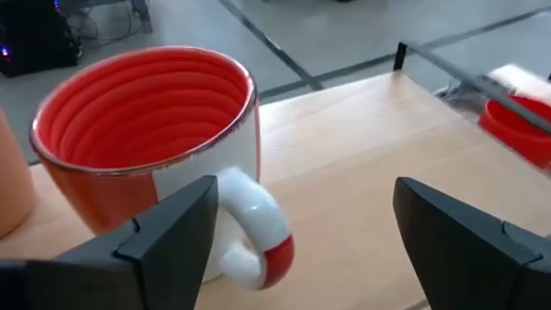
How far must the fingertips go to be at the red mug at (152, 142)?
Approximately 0.112 m.
